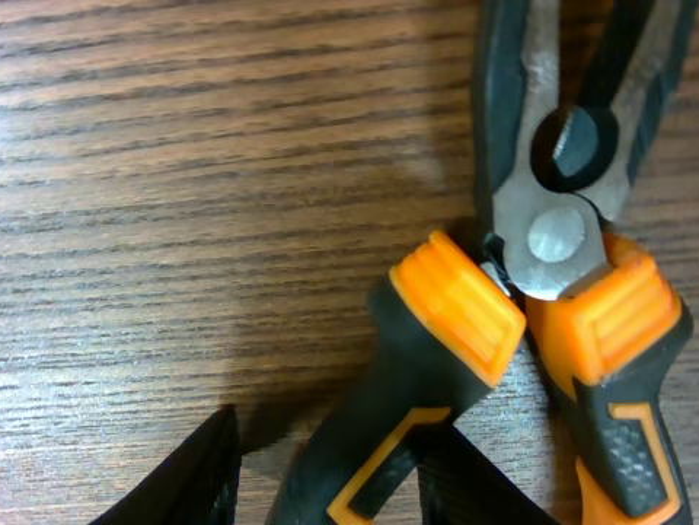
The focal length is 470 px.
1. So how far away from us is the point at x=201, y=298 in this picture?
Approximately 3.3 inches.
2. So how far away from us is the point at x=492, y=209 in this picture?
Approximately 2.6 inches.
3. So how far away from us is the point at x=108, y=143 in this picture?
Approximately 2.8 inches.
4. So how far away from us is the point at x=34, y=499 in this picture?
Approximately 3.9 inches.
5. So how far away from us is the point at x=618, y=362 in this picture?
Approximately 2.8 inches.
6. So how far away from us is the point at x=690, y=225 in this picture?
Approximately 3.4 inches.
